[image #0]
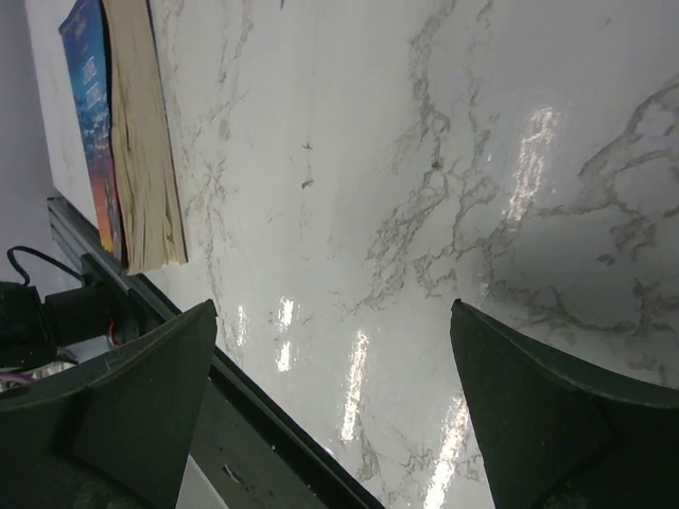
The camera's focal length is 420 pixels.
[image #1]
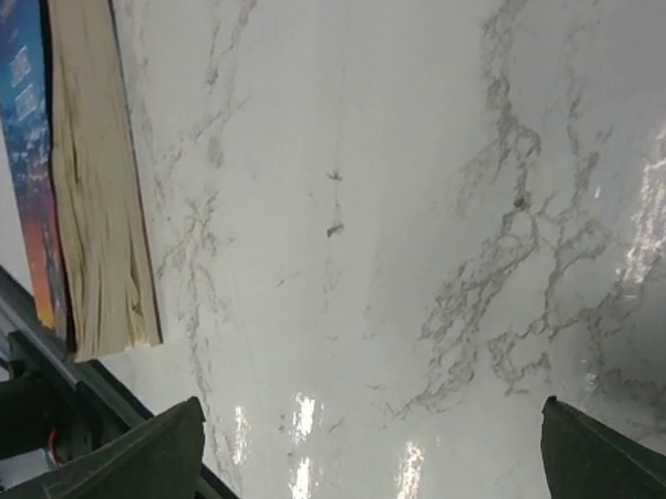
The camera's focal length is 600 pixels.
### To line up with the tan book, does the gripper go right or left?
left

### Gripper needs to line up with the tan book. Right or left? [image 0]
left

